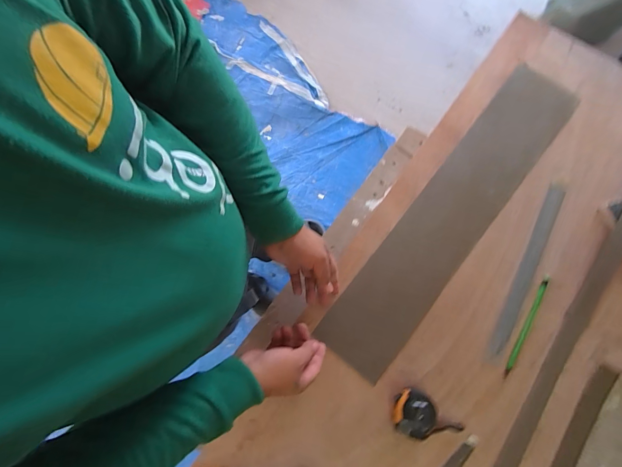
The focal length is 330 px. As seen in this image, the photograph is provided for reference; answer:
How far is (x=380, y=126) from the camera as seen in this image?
4.688ft

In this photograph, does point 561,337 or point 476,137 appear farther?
point 476,137

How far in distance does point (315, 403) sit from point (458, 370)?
231 mm

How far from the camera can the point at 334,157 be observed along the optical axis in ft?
4.722

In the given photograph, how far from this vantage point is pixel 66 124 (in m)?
0.173

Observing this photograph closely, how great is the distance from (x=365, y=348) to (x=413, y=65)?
1410mm

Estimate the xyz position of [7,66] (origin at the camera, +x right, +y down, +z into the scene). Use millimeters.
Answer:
(-138, -76, 149)

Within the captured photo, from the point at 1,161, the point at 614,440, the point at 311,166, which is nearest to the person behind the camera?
the point at 1,161

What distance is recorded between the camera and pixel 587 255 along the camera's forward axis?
537 millimetres

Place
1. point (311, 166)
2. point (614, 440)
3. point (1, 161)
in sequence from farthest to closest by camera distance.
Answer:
point (311, 166) → point (614, 440) → point (1, 161)

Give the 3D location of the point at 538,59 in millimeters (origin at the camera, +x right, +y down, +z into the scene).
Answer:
(434, -332, 624)

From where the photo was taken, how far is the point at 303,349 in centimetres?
46.1

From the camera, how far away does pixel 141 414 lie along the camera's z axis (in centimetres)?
35.4

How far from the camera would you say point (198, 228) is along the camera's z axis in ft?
0.957

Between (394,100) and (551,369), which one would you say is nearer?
(551,369)

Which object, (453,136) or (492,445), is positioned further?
(453,136)

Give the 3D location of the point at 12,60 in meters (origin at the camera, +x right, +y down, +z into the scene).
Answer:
(-0.137, -0.079, 0.151)

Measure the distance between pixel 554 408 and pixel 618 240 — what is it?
29.0 cm

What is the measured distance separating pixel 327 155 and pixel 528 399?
113.8 cm

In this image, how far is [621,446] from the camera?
493mm

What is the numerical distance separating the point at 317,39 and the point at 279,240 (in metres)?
1.457

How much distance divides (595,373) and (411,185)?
1.332 feet

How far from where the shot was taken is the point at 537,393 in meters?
0.509
